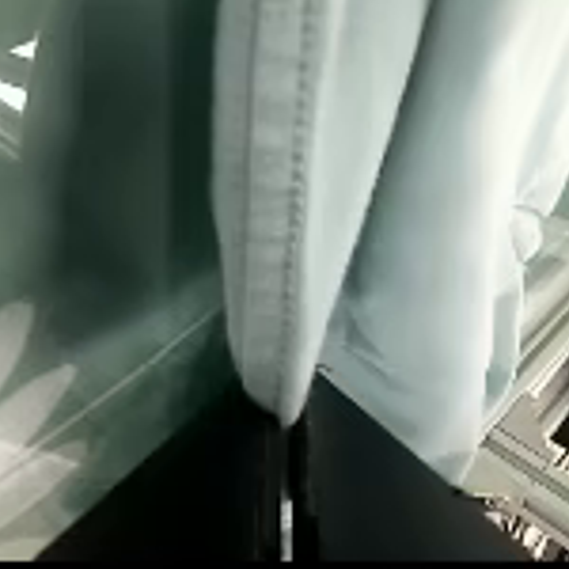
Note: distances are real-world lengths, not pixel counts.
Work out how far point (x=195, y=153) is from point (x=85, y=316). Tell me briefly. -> The estimated distance from point (x=85, y=316) to point (x=195, y=153) is 0.033 m.
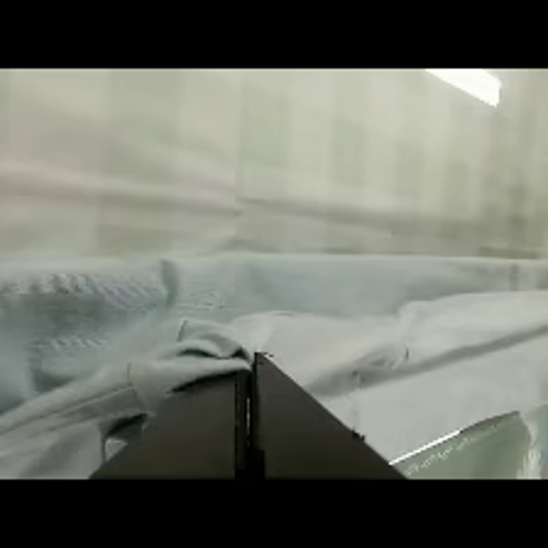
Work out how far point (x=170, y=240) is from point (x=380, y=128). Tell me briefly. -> The estimated distance from point (x=380, y=128) to point (x=170, y=240) is 0.189 m.
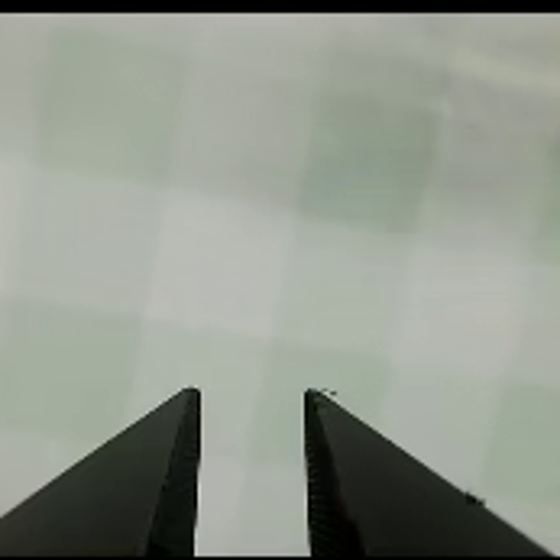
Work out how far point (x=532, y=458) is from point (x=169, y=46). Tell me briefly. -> The estimated distance from point (x=169, y=46) to point (x=532, y=458) is 0.176 m.
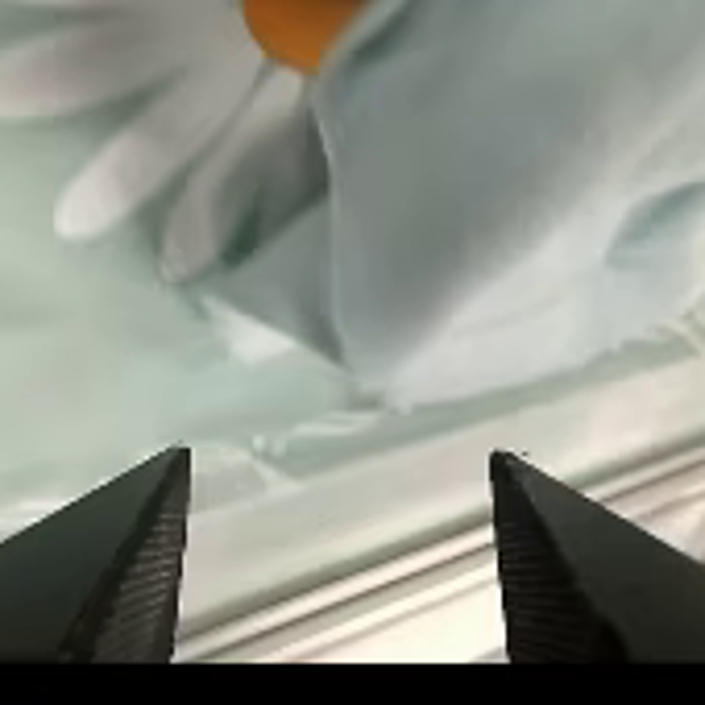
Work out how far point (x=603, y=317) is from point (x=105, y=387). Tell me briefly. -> The estimated distance from point (x=105, y=387) to point (x=603, y=317) is 0.133 m.
